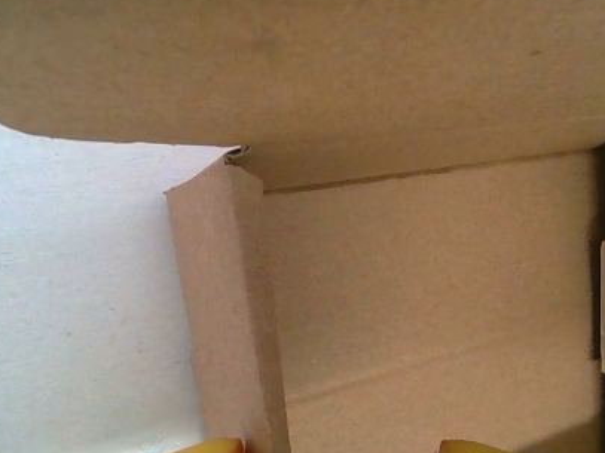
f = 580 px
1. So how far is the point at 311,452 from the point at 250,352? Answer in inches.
2.3
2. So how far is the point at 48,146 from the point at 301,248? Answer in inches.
2.1
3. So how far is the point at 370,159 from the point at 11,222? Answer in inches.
2.6
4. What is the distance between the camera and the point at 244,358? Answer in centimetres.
8.4
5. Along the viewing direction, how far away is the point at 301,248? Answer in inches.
5.0
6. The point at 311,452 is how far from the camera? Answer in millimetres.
128
